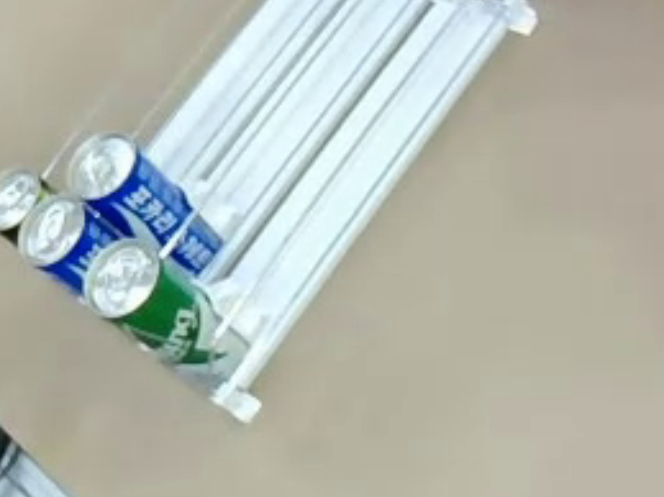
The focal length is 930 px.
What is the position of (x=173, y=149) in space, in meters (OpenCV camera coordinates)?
(-0.131, -0.083, 0.766)

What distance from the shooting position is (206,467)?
634 mm

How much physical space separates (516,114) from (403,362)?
205 mm

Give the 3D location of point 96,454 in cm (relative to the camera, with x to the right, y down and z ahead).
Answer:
(-17.7, 15.3, 67.1)

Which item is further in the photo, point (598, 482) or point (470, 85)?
point (470, 85)

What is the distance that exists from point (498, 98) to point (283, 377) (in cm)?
26.1

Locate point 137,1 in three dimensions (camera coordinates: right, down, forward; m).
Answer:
(-0.188, -0.245, 0.881)

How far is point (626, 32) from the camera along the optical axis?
0.67 metres

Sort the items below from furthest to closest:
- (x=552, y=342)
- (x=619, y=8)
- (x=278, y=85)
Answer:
(x=278, y=85) > (x=619, y=8) > (x=552, y=342)

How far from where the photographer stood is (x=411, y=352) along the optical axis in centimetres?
62.1

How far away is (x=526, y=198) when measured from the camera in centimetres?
64.1

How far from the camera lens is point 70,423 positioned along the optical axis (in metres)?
0.69

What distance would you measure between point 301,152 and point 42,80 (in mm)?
321

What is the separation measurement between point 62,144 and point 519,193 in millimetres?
422

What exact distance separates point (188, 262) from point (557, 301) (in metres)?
0.26

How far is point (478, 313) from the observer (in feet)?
2.02

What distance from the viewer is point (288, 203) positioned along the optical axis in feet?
2.29

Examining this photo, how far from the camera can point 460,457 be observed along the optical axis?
22.73 inches

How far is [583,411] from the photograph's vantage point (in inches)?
22.17

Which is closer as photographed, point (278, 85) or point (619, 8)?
point (619, 8)

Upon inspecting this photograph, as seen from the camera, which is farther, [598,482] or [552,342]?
[552,342]

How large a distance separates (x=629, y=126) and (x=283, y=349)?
0.963 feet

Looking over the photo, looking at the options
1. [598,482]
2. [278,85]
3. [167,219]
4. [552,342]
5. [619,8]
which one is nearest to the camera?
[598,482]
